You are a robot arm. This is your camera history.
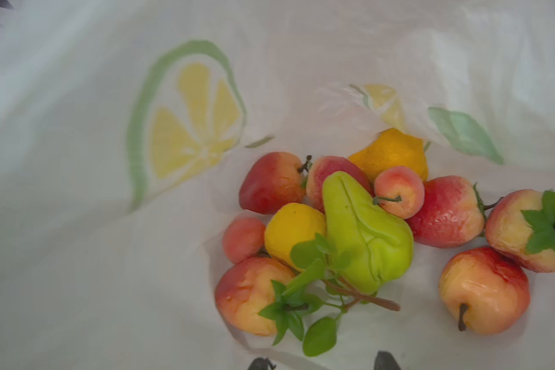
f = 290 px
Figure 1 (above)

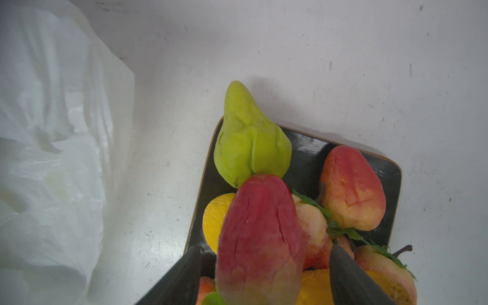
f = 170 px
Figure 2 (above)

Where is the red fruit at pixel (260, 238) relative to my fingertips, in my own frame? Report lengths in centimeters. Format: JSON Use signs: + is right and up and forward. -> {"right_cm": 0.1, "up_cm": 1.3, "forward_cm": -0.1}
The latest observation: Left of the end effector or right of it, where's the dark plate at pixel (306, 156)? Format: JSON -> {"estimate": "right"}
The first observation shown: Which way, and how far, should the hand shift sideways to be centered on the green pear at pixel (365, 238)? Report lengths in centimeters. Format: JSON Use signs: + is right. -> {"right_cm": 4.6}
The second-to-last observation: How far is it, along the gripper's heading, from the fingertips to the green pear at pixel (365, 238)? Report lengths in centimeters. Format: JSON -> {"estimate_cm": 10.4}
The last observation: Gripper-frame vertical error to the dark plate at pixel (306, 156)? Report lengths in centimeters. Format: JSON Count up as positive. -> {"up_cm": 0.5}
